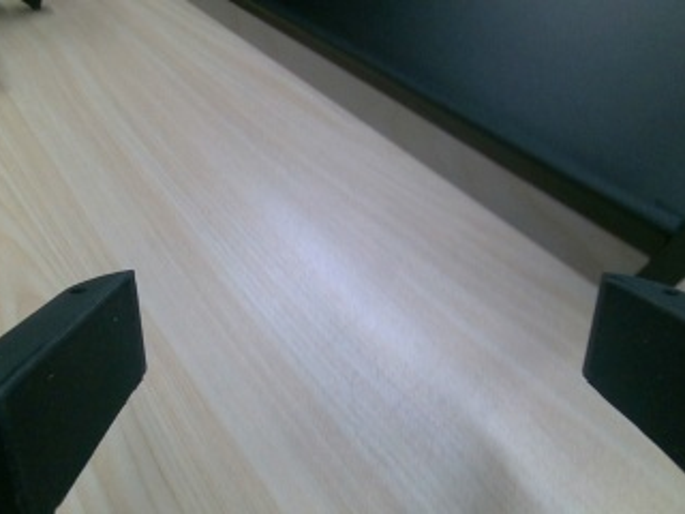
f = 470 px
The camera is separated from the surface at (x=283, y=300) by 154 millimetres.
Of the two, the surface at (x=33, y=185) and the surface at (x=247, y=437), the farther is the surface at (x=33, y=185).
Measured point to point, the surface at (x=123, y=223) and the surface at (x=180, y=146) are 48 millimetres apart.
